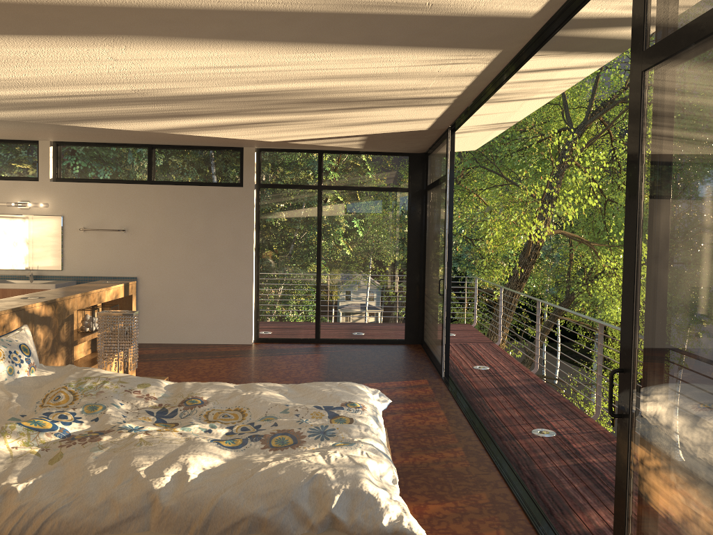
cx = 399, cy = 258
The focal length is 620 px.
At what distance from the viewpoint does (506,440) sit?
4.31m

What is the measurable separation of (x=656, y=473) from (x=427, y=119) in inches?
159

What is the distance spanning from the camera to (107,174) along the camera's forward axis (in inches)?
301

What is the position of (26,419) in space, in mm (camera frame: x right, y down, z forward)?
(-1600, 688, 2635)

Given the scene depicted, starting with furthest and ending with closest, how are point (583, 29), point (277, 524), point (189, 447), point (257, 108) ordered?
point (257, 108), point (583, 29), point (189, 447), point (277, 524)

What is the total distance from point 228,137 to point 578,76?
2763 millimetres

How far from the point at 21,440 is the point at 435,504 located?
199cm

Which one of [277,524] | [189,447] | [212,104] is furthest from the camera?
[212,104]

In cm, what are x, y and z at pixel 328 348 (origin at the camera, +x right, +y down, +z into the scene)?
(-87, 112, 762)

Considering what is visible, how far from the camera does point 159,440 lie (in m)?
2.35

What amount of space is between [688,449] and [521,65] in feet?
8.75

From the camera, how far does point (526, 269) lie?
36.8 ft

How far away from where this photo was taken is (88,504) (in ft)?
6.48

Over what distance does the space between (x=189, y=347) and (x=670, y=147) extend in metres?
6.75

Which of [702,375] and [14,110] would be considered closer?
[702,375]

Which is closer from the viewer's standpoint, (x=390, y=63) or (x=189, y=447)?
(x=189, y=447)

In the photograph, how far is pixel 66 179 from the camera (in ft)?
25.0

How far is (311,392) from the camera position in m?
3.25

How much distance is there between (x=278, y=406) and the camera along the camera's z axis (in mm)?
2935

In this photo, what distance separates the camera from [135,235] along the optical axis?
7627 mm

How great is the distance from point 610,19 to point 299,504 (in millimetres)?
2694

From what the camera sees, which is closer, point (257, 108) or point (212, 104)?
point (212, 104)

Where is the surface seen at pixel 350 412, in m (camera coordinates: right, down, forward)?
(-0.23, 0.72, 2.88)
